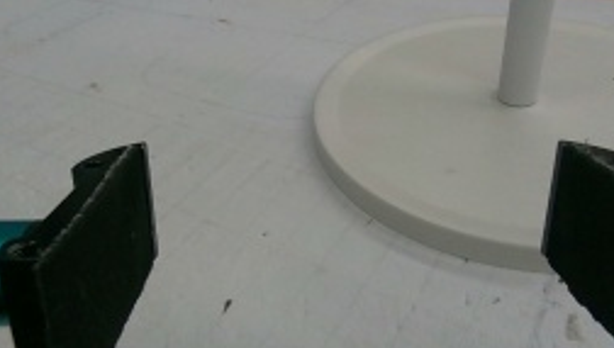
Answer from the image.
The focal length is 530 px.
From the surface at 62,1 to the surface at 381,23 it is 31.4 centimetres.
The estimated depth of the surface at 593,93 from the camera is 26.6 centimetres.
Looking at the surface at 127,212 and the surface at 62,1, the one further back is the surface at 62,1.
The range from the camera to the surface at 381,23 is 38.4 centimetres.
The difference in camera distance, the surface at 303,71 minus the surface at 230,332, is 14.8 centimetres.
